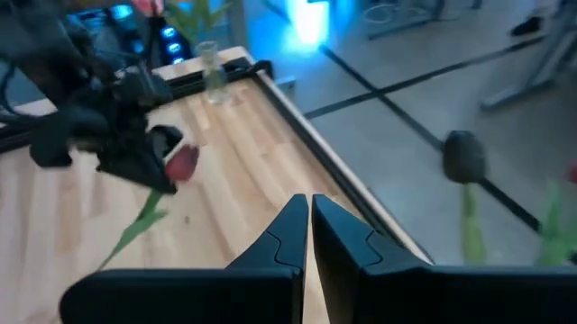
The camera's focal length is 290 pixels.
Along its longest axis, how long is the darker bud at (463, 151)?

Approximately 1.6 in

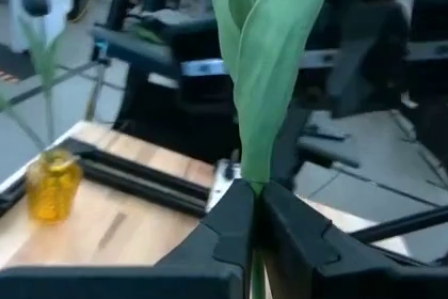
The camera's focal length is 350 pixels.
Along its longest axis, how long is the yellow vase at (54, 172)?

Approximately 4.3 in

